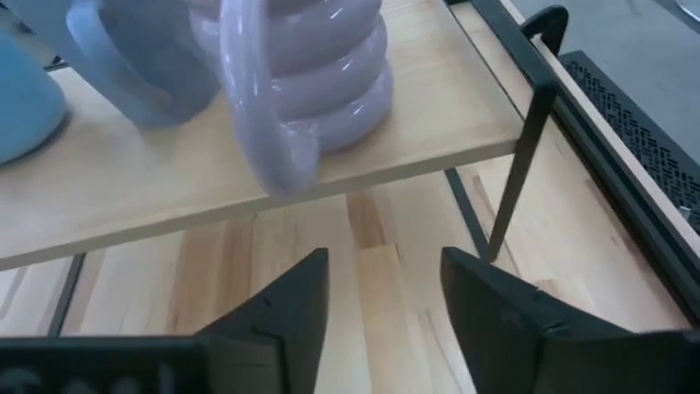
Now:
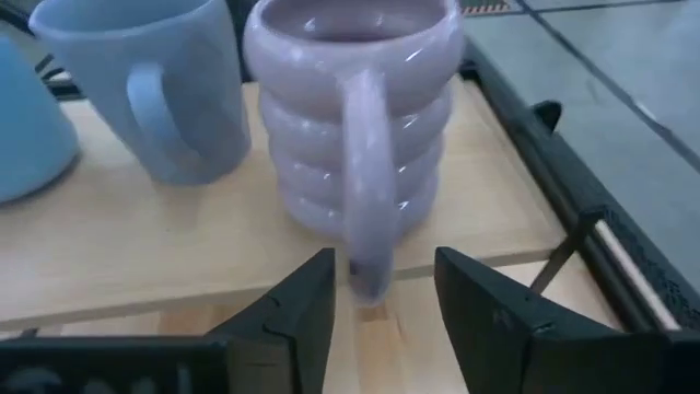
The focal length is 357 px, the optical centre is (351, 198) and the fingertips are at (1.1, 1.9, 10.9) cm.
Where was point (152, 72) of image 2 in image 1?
[87, 6]
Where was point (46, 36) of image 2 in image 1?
out of view
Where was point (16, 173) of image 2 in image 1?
[11, 133]
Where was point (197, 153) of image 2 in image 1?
[165, 92]
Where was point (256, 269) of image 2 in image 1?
[227, 190]
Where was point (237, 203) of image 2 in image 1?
[210, 136]
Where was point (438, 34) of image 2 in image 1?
out of view
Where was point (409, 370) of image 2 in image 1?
[408, 291]
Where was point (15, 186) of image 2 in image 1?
[14, 146]
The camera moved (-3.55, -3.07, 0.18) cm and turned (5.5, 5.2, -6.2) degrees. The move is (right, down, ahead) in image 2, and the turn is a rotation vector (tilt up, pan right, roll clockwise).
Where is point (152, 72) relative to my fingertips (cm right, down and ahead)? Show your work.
In image 1: (87, 6)
Lens distortion: small
Without the rotation = (87, 6) rotated by (-5.5, -5.2, 6.2) degrees = (70, 7)
Shift in x = 70 - 152 = -82 px
Pixels from centre = 70 - 351 = -281 px
Depth = (focal length · move right - pixels from centre · move ahead) / shift = (357 · (-3.55) - (-281) · 0.18) / (-82) = (-1267.35 - (-50.58)) / (-82) = -1216.77 / (-82) = 14.8 cm
Right of the camera = (x - centre x) · depth / focal length = (152 - 351) · 14.8 / 357 = -8.2 cm
Down from the camera = (y - centre y) · depth / focal length = (72 - 198) · 14.8 / 357 = -5.2 cm
From the fingertips = (right, down, depth) - fingertips = (-8.2, -5.2, 14.8) - (1.1, 1.9, 10.9) = (-9.3, -7.1, 3.9) cm
Between the fingers? no
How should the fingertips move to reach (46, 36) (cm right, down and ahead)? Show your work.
In image 1: out of view, so can't triangulate
Estimated depth ≈ 15.0 cm
Right of the camera ≈ -13.0 cm
Down from the camera ≈ -6.9 cm
From the fingertips = (right, down, depth) - fingertips = (-13.0, -6.9, 15.0) - (1.1, 1.9, 10.9) = (-14.1, -8.8, 4.1) cm
Between the fingers? no
